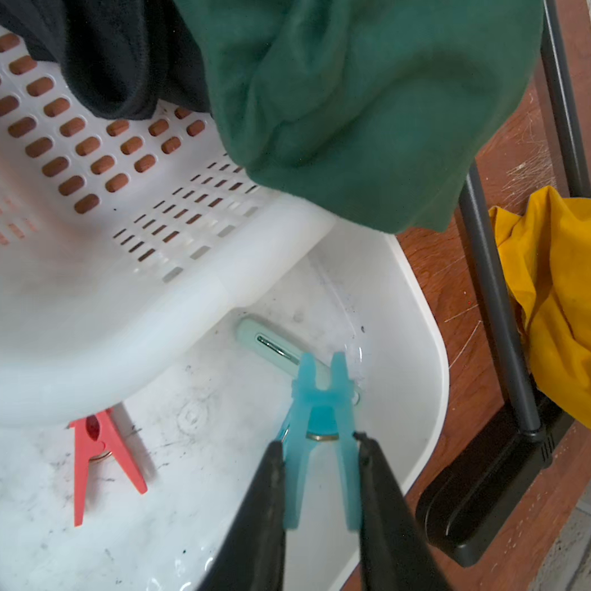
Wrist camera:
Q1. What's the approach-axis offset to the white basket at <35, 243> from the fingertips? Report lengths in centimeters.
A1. Close to 6.3 centimeters.

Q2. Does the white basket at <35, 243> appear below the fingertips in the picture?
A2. No.

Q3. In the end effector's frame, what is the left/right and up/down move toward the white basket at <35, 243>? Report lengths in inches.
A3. It's 4.3 inches left and 1.0 inches up in the gripper's frame.

